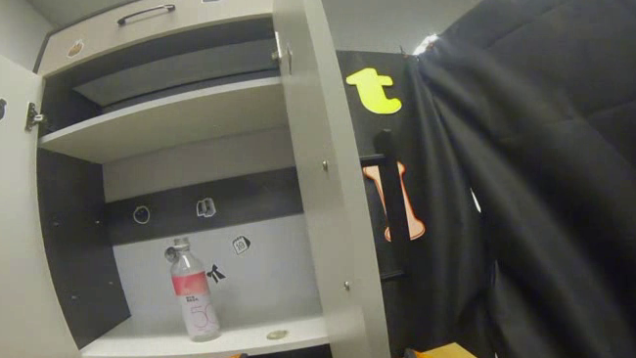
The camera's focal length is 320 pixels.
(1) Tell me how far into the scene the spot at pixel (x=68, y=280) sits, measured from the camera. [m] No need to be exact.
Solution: 0.43m, roughly.
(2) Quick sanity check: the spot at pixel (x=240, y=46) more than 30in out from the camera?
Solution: no
